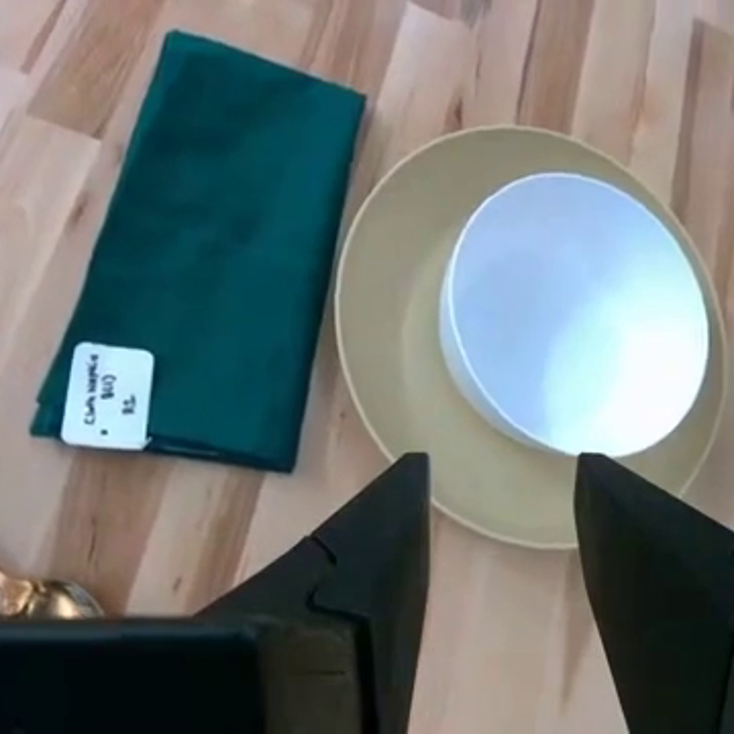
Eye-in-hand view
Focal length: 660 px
Q: Assuming the camera doesn't move, which way should the white tag be pushed sideways so it sits in the horizontal centre of the image?
A: right
Q: To place the napkin located at (202,292) at the horizontal centre of the image, should we move it left or right?
A: right
